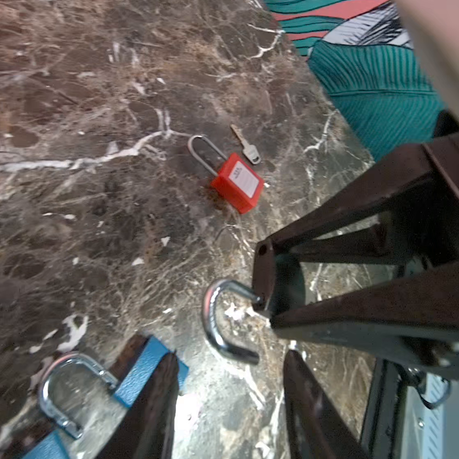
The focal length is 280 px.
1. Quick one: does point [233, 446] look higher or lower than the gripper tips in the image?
lower
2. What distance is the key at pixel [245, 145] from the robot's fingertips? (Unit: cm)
26.5 cm
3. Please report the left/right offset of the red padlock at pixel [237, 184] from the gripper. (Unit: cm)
right: 1.2 cm
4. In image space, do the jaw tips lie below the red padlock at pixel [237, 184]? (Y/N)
Y
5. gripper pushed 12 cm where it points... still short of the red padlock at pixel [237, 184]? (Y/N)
Y
